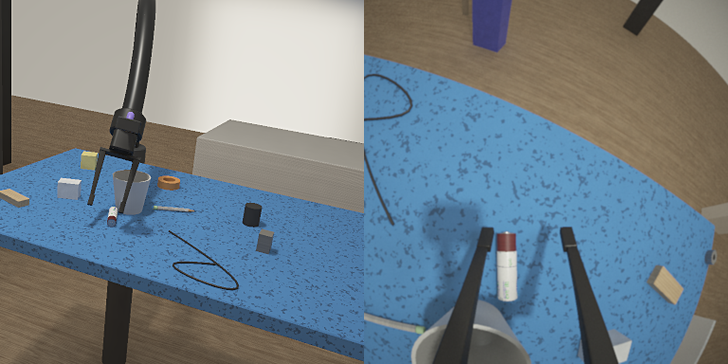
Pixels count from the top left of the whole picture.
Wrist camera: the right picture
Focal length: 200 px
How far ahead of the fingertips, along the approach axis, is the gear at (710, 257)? The gear at (710, 257): 17 mm.
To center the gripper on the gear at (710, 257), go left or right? Right!
